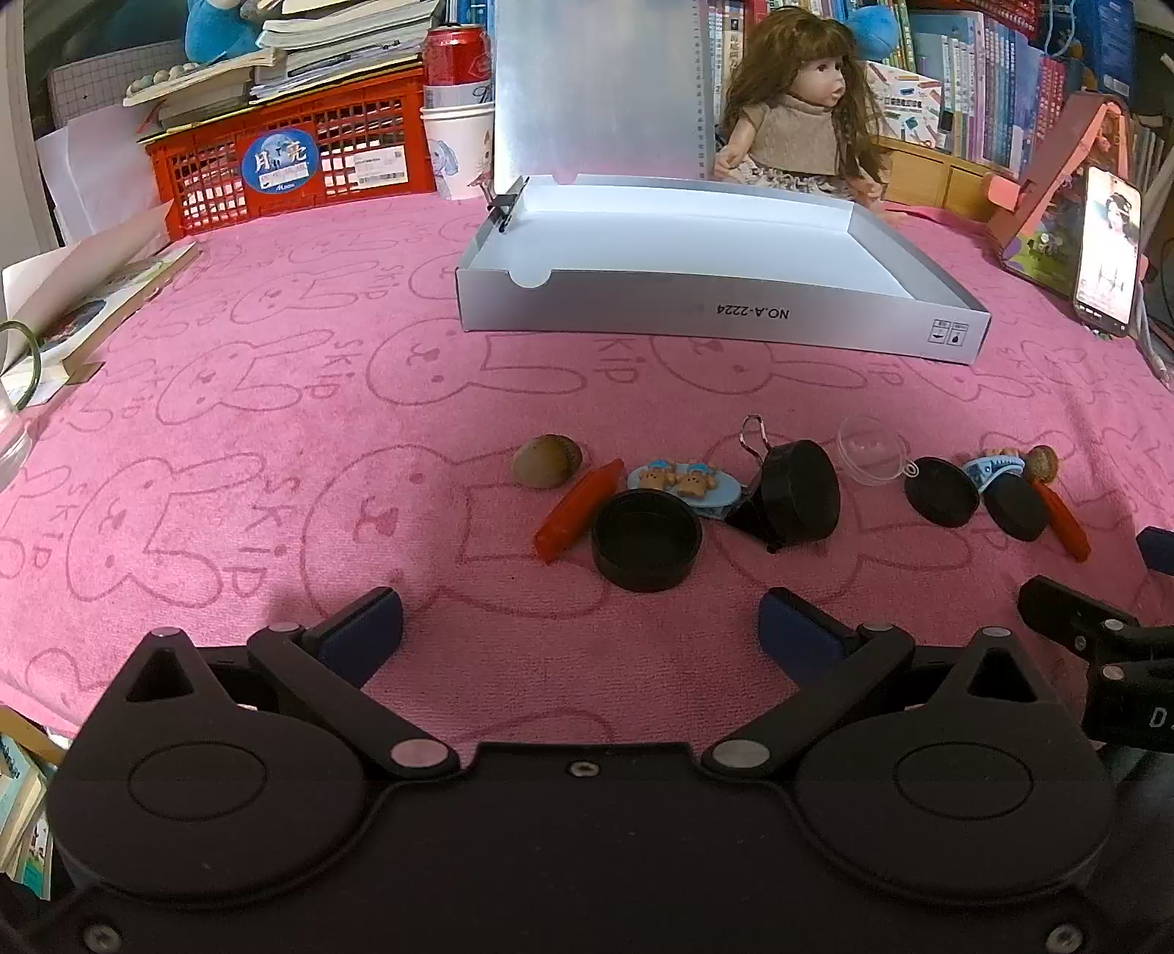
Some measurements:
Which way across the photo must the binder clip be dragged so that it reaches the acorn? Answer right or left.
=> left
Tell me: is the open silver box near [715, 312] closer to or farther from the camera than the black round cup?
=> farther
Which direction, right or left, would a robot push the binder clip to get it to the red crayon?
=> left
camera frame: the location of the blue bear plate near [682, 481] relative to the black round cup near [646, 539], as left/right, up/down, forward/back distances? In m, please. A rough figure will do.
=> right: 0.01, up: 0.02 and forward: 0.01
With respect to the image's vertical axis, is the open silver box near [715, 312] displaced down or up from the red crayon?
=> up
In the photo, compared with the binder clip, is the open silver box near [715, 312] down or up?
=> up
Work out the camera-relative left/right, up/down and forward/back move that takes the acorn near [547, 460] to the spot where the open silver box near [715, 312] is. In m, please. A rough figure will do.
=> right: 0.08, up: 0.08 and forward: 0.08
